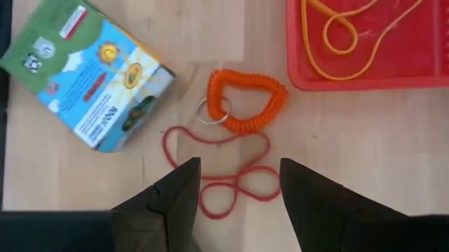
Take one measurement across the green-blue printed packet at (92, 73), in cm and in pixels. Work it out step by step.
Real size: about 10.5 cm
Edge pixels: (29, 17), (144, 121)
Apparent size = sqrt((144 - 29)^2 + (121 - 17)^2) = 155 px
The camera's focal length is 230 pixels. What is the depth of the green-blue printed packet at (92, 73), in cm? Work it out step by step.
Distance from the camera = focal length * real size / apparent size = 230 * 10.5 / 155 = 15.6 cm
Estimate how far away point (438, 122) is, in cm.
14.4
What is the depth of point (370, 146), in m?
0.150
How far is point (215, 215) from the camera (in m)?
0.163
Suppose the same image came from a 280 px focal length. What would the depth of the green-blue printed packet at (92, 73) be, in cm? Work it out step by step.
Distance from the camera = focal length * real size / apparent size = 280 * 10.5 / 155 = 19.0 cm
